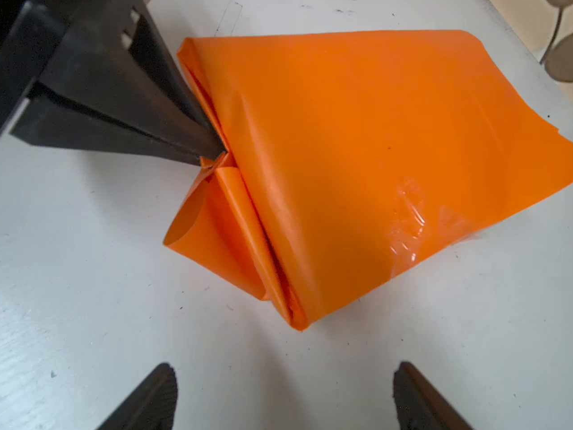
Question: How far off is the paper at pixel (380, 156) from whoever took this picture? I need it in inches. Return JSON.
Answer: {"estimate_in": 6.0}

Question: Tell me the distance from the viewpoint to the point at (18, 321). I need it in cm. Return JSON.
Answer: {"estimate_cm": 15.3}

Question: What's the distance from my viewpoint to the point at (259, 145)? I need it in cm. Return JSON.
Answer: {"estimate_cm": 13.2}

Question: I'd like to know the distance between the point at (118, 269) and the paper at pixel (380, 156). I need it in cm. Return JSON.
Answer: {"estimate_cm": 15.8}

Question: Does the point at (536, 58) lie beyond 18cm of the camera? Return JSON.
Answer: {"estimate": true}

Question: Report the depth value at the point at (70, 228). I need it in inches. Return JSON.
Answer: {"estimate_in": 6.8}

